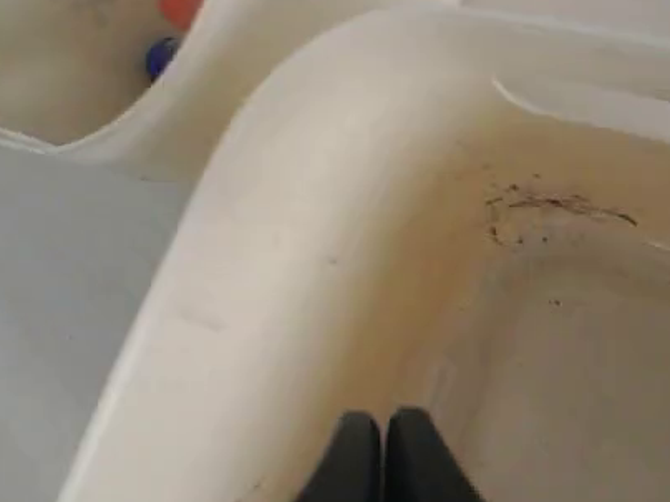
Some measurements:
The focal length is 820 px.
distance from camera to the spot at (563,111) = 21 cm.
larger camera distance the spot at (340,487) or the spot at (276,458) = The spot at (276,458).
Euclidean distance the spot at (174,191) to the spot at (423,52) = 25 cm.
the spot at (174,191) z distance from camera = 43 cm.
depth to the spot at (423,52) = 20 cm.
sensor-to-spot at (367,330) distance = 31 cm.
range to the spot at (607,466) = 28 cm.
